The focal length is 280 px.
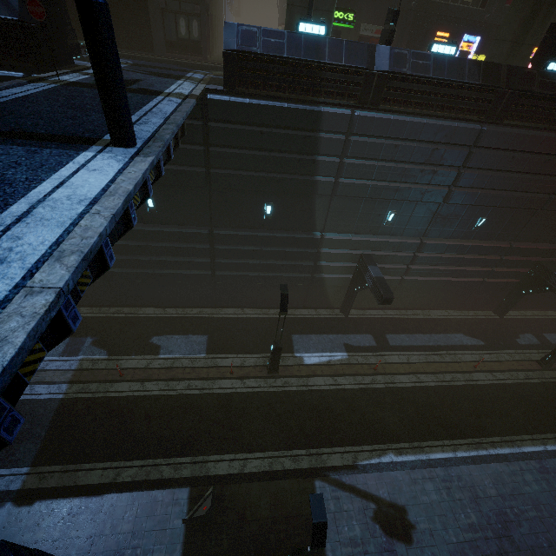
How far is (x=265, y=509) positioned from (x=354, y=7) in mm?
27464

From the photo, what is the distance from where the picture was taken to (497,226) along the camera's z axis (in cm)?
1614

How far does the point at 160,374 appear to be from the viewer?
14.5 m

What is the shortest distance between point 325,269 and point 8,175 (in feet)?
48.2

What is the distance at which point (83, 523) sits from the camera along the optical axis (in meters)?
9.98

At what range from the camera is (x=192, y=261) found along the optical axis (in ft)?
51.0

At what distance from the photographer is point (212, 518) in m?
10.0

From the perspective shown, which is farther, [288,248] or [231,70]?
[288,248]

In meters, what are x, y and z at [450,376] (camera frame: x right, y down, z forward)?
(10.17, 5.81, 16.39)

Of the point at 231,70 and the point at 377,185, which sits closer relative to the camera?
the point at 231,70

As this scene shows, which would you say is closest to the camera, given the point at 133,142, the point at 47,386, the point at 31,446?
the point at 133,142

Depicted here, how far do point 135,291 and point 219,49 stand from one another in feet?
85.8

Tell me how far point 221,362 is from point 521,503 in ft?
48.8

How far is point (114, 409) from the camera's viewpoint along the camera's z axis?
12953 millimetres

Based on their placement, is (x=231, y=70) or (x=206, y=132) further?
(x=206, y=132)

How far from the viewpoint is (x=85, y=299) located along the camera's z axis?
17.0 metres

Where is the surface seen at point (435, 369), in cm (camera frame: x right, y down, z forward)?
(942, 548, 1661)

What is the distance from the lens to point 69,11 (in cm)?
1669

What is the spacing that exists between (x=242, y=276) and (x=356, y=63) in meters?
11.4

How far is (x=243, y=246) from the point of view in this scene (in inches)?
605

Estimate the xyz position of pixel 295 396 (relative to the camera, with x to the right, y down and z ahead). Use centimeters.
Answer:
(92, 615, 1441)

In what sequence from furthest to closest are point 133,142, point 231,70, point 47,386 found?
1. point 47,386
2. point 231,70
3. point 133,142

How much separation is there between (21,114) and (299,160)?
30.7 feet
